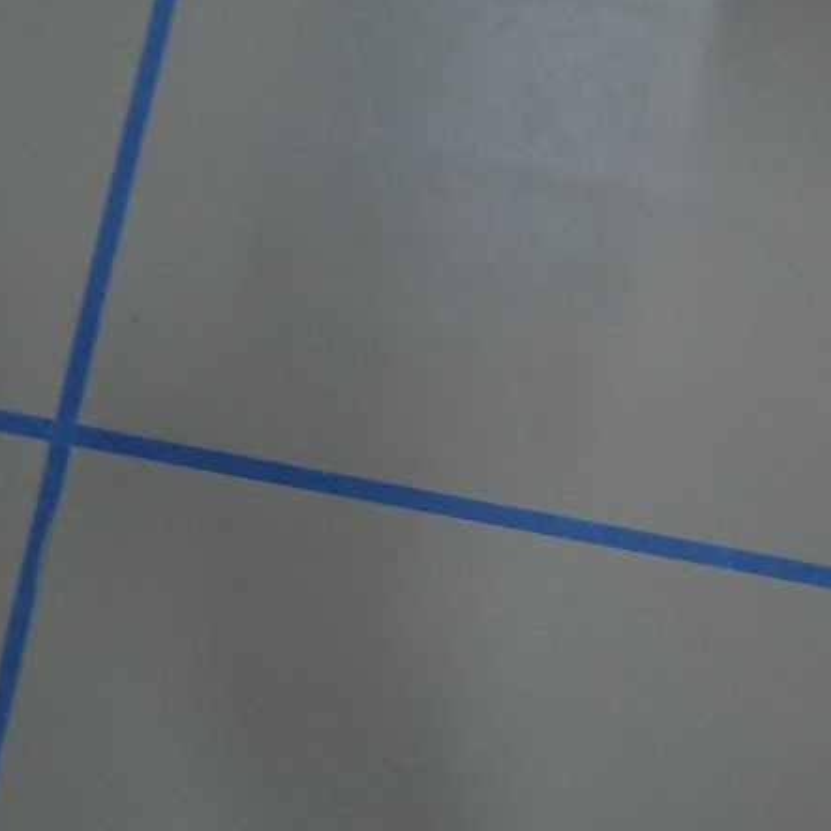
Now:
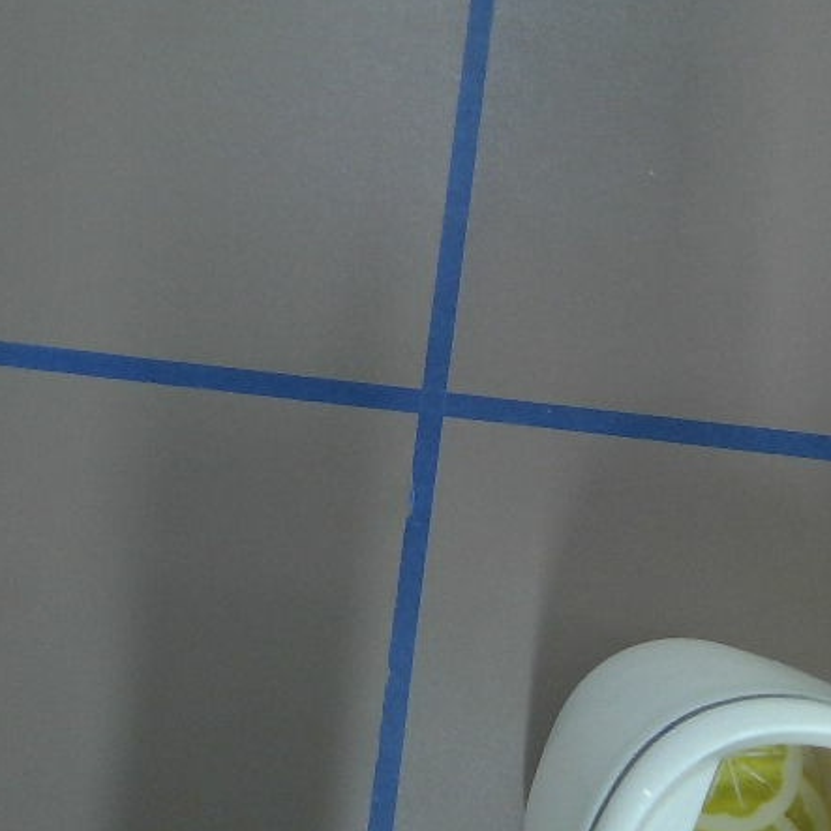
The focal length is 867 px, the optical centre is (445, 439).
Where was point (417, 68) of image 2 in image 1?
out of view
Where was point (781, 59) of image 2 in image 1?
out of view
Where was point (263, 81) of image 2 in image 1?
[791, 294]
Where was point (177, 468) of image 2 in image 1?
[698, 639]
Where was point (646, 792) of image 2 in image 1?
out of view
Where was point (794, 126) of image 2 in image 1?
out of view
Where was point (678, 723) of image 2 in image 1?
out of view
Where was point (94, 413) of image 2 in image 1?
[626, 584]
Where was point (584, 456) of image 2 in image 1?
out of view
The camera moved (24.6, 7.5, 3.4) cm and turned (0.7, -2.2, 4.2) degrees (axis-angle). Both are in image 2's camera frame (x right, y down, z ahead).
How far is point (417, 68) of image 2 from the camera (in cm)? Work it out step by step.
Match in image 1: out of view, so can't triangulate
Depth by eye ≈ 36.0 cm
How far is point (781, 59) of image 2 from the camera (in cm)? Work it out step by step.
Match in image 1: out of view, so can't triangulate
Depth by eye ≈ 35.6 cm
